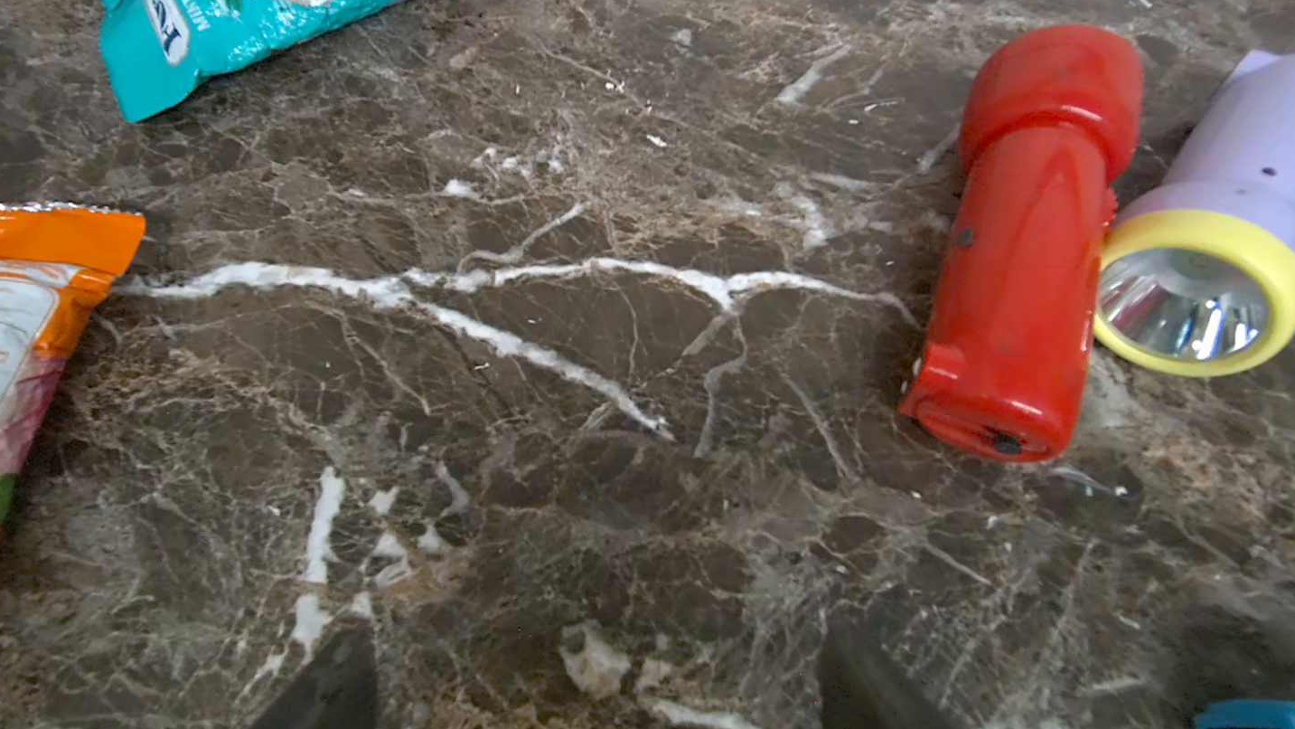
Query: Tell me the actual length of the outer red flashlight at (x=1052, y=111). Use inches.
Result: I'd guess 4.8 in.
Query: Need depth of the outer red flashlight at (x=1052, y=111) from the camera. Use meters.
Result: Depth: 0.174 m.
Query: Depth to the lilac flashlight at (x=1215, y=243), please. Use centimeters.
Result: I'd say 15.1 cm.
